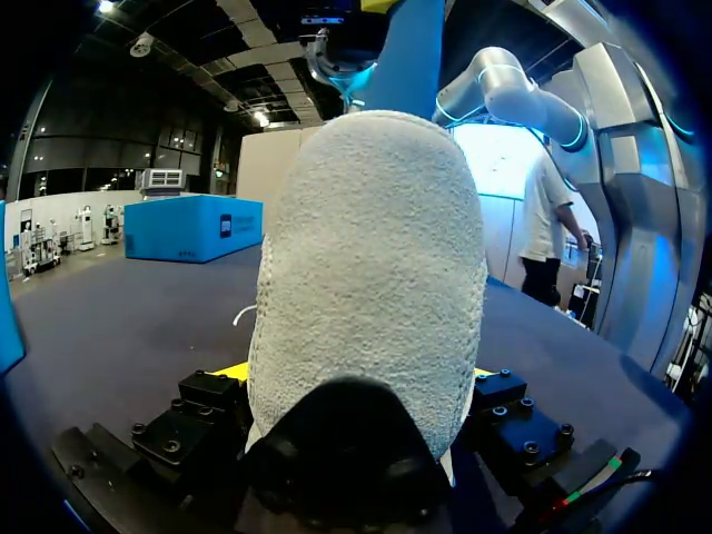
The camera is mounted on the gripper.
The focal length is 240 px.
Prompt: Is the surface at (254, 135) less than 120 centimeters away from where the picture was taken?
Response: No

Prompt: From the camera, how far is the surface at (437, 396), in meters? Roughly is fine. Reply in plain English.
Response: Seen from the camera, the surface at (437, 396) lies at a depth of 0.05 meters.

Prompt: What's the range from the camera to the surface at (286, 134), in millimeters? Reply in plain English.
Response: The range from the camera to the surface at (286, 134) is 2300 millimeters.

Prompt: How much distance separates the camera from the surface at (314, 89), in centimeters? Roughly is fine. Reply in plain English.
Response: The distance from the camera to the surface at (314, 89) is 451 centimeters.

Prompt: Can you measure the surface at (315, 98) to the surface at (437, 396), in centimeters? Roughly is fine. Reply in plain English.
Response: The distance separating the surface at (315, 98) and the surface at (437, 396) is roughly 651 centimeters.

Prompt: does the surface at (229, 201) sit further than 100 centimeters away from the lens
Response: No

